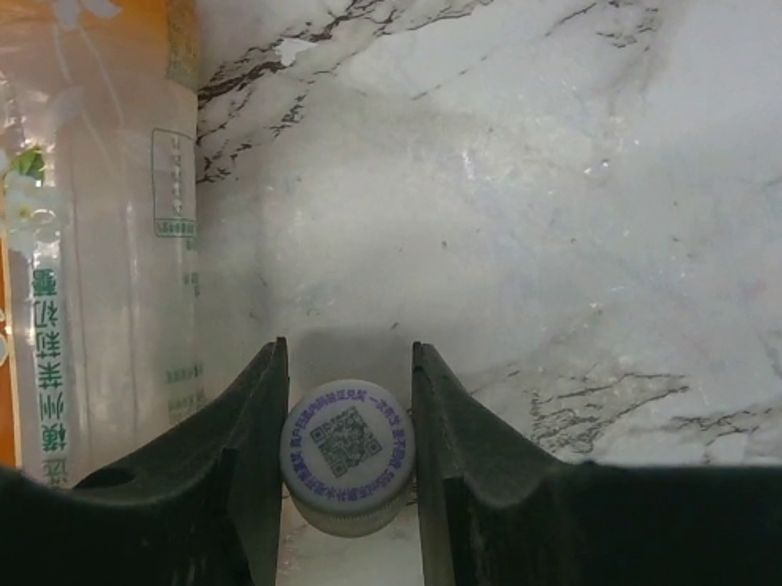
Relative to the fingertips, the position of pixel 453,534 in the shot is lower.
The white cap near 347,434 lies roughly 3.3 centimetres from the fingertips.
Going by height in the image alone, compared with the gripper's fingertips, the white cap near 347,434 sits lower.
